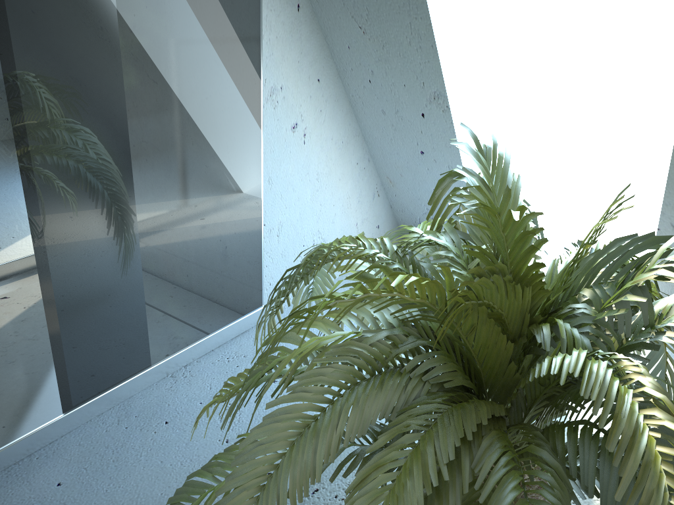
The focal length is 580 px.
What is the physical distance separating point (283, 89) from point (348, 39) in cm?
28

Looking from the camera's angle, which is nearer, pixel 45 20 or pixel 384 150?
pixel 45 20

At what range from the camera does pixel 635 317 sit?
961 millimetres

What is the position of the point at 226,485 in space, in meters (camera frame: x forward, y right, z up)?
(0.83, -0.16, -0.33)

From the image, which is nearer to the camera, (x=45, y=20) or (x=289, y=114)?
(x=45, y=20)

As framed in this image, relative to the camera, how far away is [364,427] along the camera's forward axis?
85 centimetres

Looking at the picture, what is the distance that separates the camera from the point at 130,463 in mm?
1448

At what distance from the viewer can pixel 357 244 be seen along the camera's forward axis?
1.02 m

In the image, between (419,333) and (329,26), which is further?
(329,26)

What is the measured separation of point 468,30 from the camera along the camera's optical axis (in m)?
1.87

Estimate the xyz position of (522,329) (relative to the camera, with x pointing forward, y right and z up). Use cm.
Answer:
(90, 29, -12)

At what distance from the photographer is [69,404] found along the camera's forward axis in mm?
1516

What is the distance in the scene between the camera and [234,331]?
6.50 feet

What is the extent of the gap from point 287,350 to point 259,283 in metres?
1.07

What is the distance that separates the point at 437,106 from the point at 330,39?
0.42m

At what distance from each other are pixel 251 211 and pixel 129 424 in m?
0.74

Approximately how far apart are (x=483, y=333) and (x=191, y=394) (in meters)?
1.08

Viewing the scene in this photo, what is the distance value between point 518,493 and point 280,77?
57.0 inches

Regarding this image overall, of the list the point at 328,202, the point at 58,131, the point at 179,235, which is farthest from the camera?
the point at 328,202

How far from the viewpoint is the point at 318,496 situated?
1.38 m

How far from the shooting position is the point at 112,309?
1.55m

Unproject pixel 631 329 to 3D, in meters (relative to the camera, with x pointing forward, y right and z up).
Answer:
(0.94, 0.48, -0.12)

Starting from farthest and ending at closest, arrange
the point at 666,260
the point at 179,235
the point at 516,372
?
the point at 179,235 → the point at 516,372 → the point at 666,260
